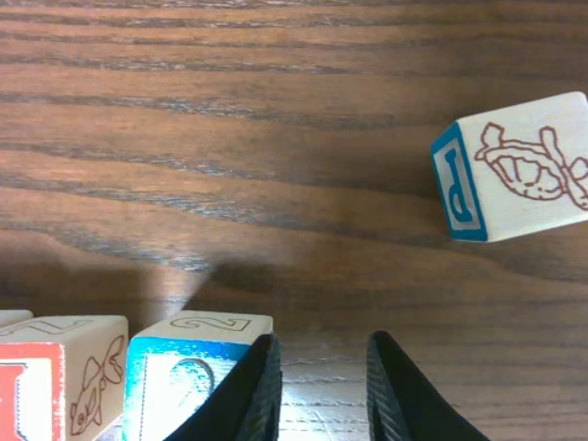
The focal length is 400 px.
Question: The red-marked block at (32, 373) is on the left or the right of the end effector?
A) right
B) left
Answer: B

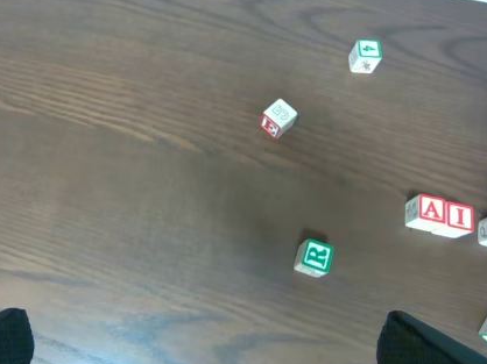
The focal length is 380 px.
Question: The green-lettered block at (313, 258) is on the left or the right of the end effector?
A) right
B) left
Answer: A

